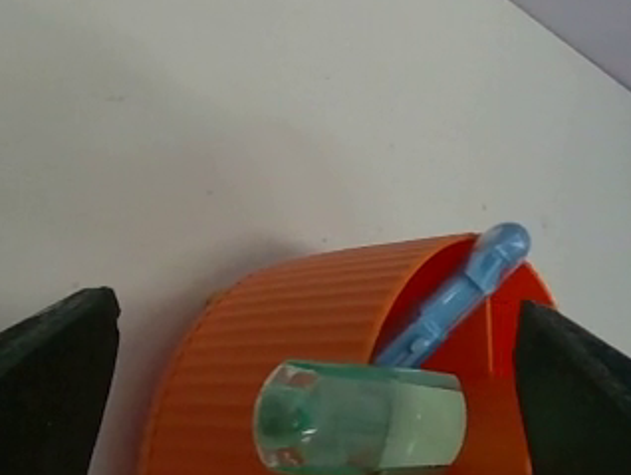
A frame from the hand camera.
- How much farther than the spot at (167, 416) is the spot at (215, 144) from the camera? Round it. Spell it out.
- Seven centimetres.
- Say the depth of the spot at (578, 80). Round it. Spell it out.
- Sixty centimetres.
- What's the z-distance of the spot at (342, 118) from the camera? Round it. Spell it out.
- Thirty-five centimetres.
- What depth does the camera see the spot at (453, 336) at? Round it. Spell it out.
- Twenty-four centimetres.
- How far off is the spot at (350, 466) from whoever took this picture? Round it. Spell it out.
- Fifteen centimetres.
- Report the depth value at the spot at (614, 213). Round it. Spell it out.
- Sixty-two centimetres.
